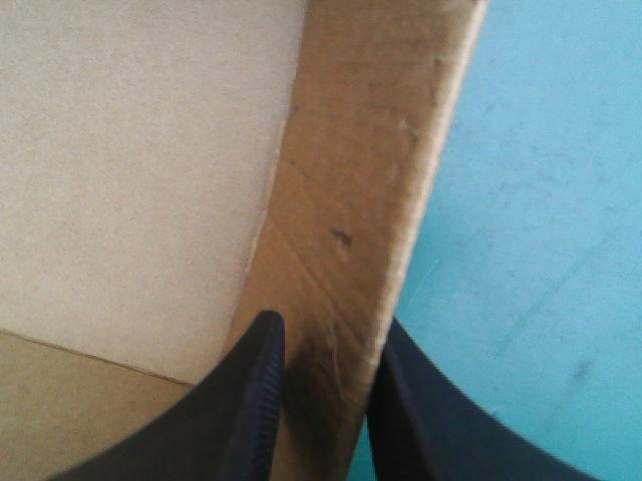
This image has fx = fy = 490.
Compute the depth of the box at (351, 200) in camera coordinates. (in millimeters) Roughly 108 mm.
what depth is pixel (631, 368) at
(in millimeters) Roughly 193 mm.
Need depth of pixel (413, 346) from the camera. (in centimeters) Roughly 10.0 cm.
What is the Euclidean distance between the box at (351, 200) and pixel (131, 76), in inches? Roughly 4.9 in.
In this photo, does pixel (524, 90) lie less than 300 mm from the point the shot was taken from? Yes.
